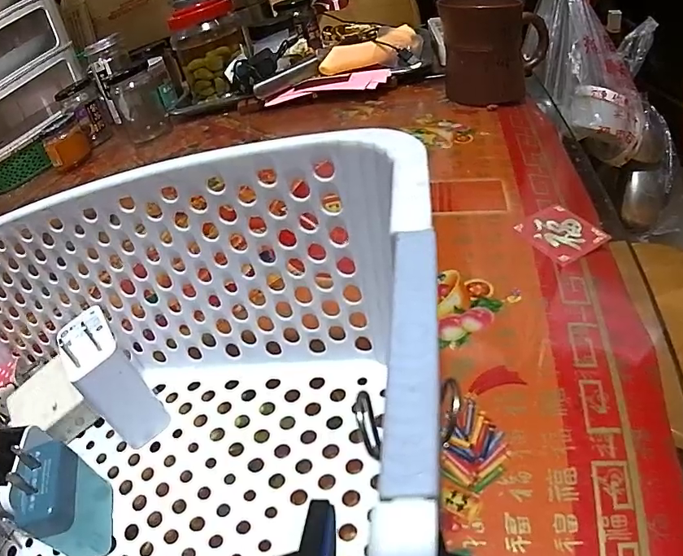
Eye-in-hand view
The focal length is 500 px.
1. Does the spot at (174,99) appear closer to the camera than the spot at (425,203) in this picture?
no
2. Give me the range from the camera to the spot at (639,375).
220 millimetres
3. How far does the spot at (425,203) sit from the spot at (46,80)?
765 millimetres
